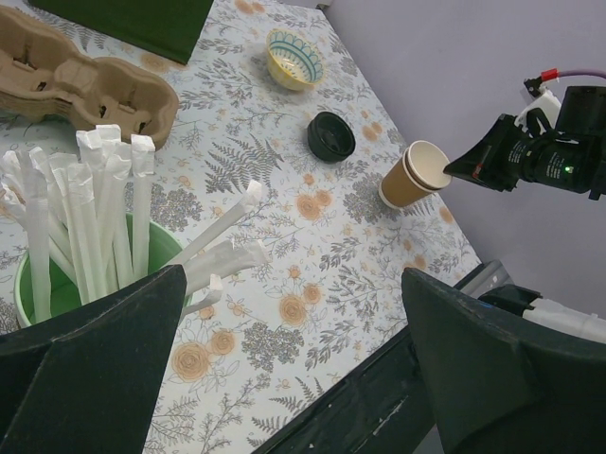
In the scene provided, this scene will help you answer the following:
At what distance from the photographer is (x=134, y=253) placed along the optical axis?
0.911ft

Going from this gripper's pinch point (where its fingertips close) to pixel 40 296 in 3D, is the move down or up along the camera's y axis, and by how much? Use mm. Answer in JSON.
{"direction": "down", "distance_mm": 25}

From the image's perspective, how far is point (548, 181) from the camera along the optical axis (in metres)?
0.459

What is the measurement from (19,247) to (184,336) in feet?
0.598

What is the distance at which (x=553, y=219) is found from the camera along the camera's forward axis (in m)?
0.717

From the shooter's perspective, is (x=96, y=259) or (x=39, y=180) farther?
(x=96, y=259)

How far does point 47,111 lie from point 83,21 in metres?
0.205

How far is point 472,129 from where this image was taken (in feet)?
2.522

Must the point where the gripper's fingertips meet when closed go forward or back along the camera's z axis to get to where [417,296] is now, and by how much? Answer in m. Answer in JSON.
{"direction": "back", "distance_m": 0.019}

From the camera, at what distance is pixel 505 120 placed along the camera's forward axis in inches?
19.98

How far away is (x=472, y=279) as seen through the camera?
74.1 cm

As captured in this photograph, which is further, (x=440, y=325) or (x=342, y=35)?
(x=342, y=35)

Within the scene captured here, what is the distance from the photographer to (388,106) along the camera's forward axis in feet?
2.921

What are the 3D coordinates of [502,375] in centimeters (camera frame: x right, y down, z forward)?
(4.3, 3.0, 7.6)

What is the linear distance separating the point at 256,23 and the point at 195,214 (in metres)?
0.471

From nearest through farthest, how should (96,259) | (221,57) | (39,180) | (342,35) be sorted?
(39,180) < (96,259) < (221,57) < (342,35)

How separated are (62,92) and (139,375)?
384mm

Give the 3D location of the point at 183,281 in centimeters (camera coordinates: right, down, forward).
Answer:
(-4.5, 2.1, 15.0)

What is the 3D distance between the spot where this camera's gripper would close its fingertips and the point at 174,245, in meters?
0.156

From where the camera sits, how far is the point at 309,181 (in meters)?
0.611

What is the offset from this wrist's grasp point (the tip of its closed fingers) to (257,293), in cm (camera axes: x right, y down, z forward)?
(-4.7, 6.2, 32.0)

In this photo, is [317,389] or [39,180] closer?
[39,180]

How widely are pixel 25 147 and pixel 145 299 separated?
39.5 cm

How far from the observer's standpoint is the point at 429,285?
0.394ft

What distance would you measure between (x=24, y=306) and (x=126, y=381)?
175 millimetres

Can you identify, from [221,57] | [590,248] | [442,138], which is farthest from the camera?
[442,138]

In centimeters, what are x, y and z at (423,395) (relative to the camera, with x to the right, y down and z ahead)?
(18.8, 24.3, 54.1)
